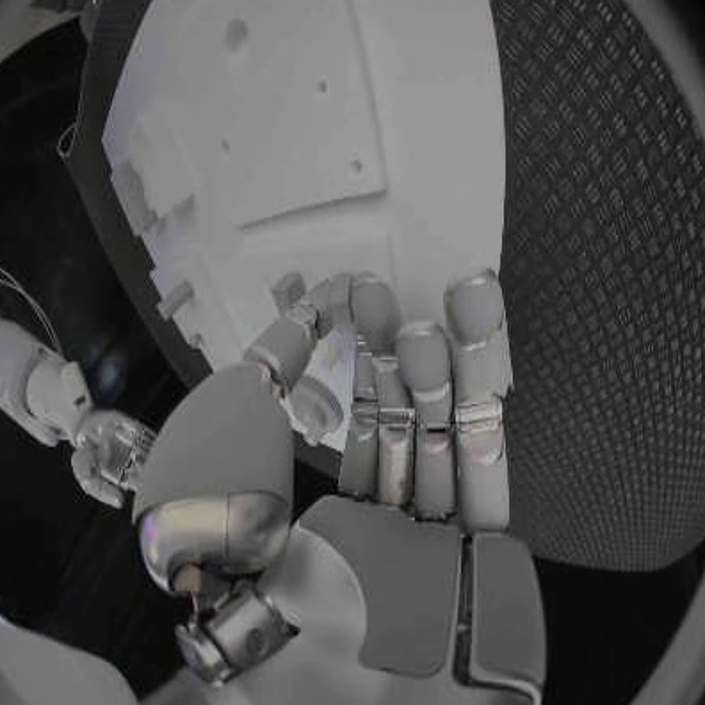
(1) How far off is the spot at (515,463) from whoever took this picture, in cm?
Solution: It's roughly 16.4 centimeters from the lens.
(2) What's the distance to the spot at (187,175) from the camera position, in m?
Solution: About 0.140 meters from the camera.
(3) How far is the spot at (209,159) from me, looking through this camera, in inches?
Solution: Roughly 4.9 inches.
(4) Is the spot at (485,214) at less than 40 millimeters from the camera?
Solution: No
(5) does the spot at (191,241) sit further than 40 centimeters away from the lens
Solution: No
